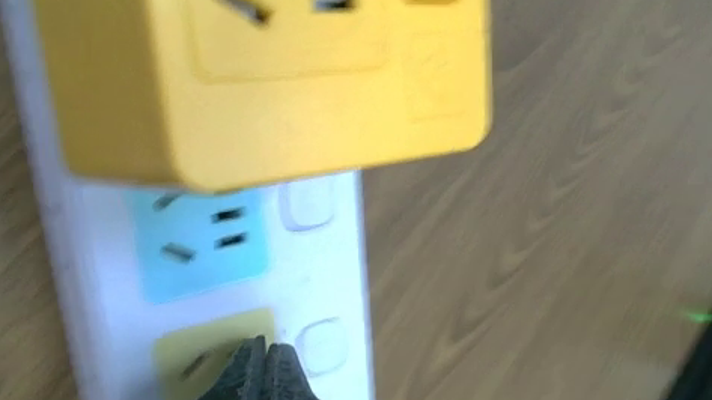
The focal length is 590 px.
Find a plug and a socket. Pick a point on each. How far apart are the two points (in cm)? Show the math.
Plug: at (228, 53), depth ~ 7.2 cm
Socket: at (200, 244), depth ~ 13.7 cm
Offset across the image ~ 2.3 cm
Depth offset = 13.7 - 7.2 = 6.5 cm
Distance = sqrt(offset across the image**2 + depth offset**2) = sqrt(2.3**2 + 6.5**2) = 6.9 cm
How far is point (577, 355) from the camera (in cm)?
29.5
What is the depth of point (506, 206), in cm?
24.4
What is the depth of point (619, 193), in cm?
29.2
